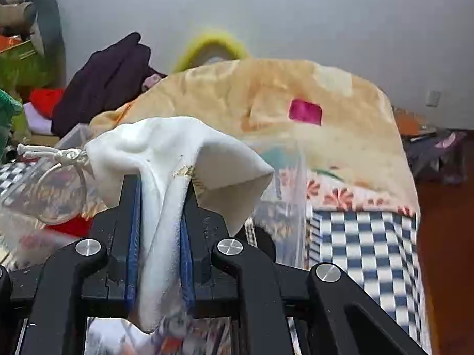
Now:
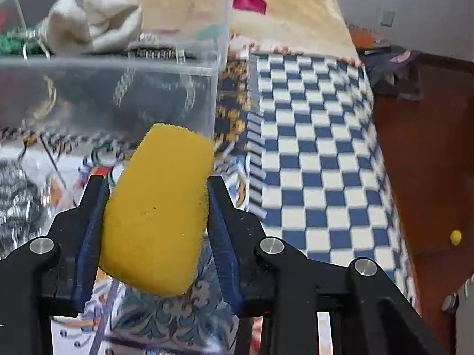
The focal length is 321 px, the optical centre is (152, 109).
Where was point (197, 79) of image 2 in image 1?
hidden
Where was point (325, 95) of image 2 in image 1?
[379, 259]
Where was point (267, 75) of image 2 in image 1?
[328, 238]
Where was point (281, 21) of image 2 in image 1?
[336, 131]
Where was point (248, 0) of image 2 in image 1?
[304, 107]
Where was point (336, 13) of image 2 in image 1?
[388, 114]
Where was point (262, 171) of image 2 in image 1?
hidden
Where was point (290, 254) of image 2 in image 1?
on the gripper
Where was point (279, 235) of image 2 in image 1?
out of view
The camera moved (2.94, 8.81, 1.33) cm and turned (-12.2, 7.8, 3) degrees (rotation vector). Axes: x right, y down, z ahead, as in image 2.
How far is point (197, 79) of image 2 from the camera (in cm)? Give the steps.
Same point in image 1: hidden, so can't triangulate
Estimated depth ≈ 17.6 cm
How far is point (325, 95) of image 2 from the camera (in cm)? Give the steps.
Same point in image 1: (379, 259)
Lens distortion: too large to triangulate
Estimated depth ≈ 24.8 cm
